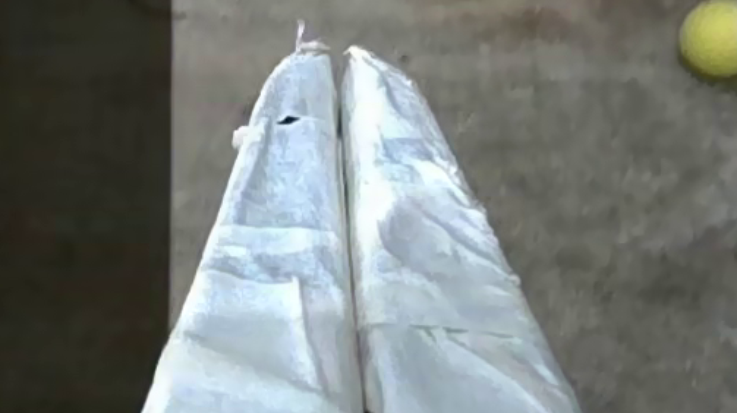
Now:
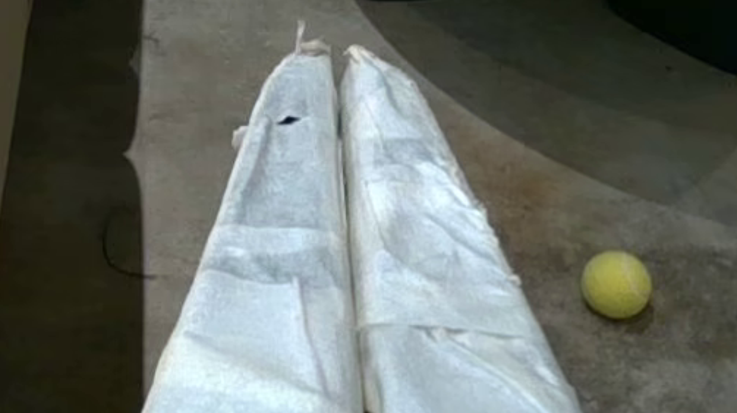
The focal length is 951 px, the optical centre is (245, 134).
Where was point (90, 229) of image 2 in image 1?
out of view
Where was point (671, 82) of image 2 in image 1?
out of view
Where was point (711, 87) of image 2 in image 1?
out of view
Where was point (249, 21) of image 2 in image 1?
out of view
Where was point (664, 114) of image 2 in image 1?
out of view
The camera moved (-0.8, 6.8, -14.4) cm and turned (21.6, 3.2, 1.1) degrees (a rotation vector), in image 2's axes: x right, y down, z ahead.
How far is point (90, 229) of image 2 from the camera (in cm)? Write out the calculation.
In image 1: out of view, so can't triangulate
Estimated depth ~ 97.3 cm
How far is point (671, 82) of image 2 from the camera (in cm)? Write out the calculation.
In image 1: out of view, so can't triangulate
Estimated depth ~ 124.8 cm
